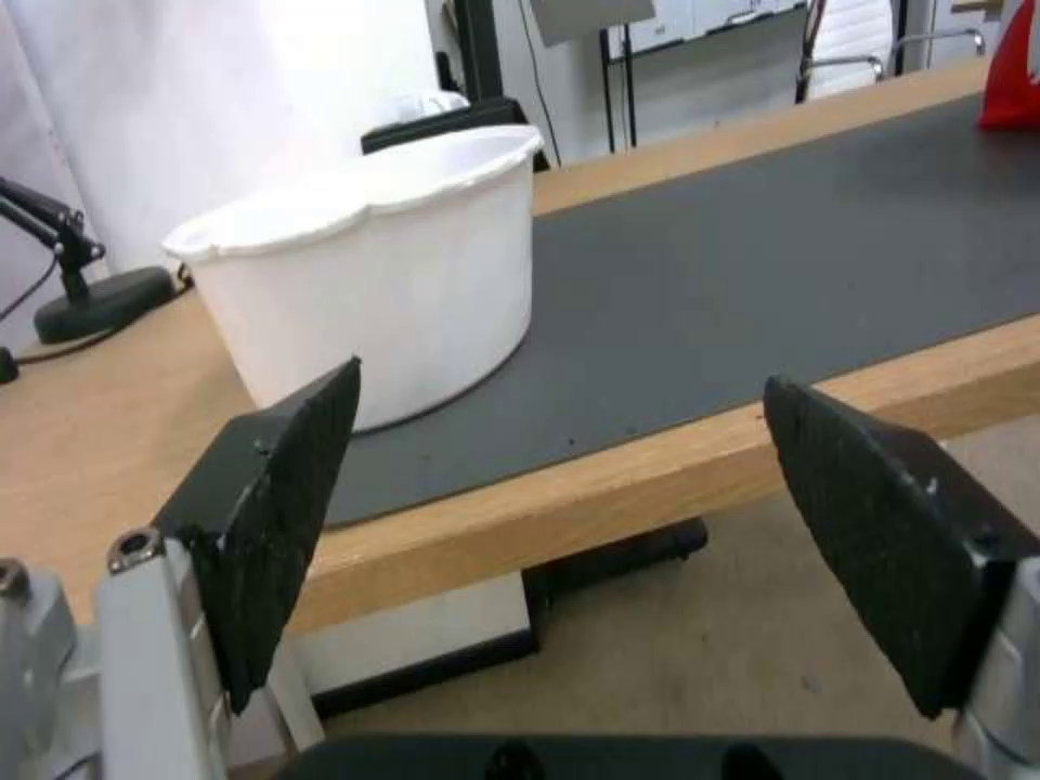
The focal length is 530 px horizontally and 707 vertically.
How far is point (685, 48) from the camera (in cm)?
301.3
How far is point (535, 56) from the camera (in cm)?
288.4
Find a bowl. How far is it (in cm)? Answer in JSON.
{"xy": [368, 271], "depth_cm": 25.5}
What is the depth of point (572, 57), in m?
2.915
